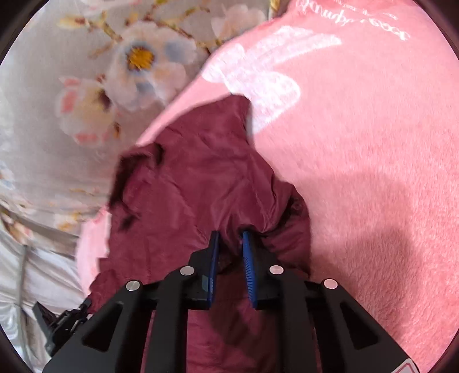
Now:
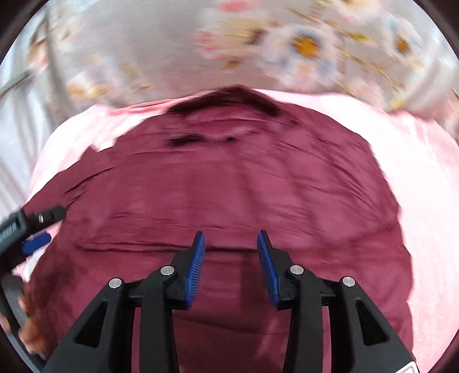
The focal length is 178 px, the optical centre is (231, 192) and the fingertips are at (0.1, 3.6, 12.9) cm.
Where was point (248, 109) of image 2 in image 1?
[142, 164]
